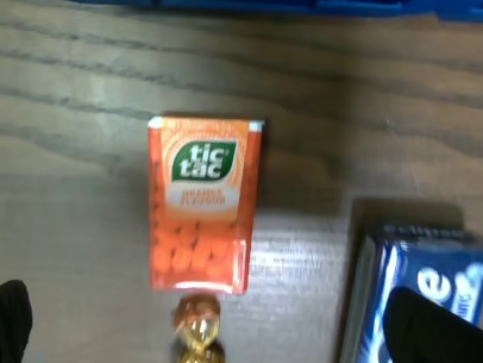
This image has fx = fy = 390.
What's the gripper-frame vertical offset between the gripper's line and the orange box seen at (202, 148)? Tell me briefly. A correction of 0.9 in up.
In the approach direction, what's the distance between the fingertips and the orange box? Tell me briefly. 1.9 in.
